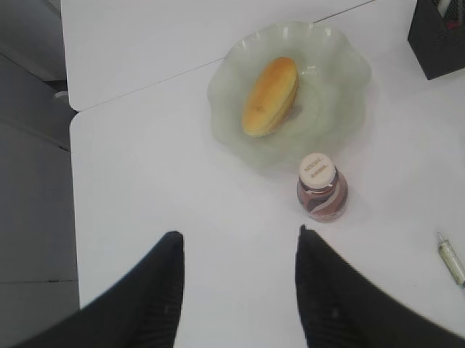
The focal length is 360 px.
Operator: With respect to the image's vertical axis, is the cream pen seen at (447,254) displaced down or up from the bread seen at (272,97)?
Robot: Down
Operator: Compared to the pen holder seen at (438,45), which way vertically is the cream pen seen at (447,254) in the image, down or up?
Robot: Down
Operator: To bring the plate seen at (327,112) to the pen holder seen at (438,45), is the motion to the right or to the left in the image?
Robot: Right
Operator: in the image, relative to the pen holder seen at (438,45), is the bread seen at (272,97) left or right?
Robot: Left
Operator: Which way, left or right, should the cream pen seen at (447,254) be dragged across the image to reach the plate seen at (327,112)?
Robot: Left
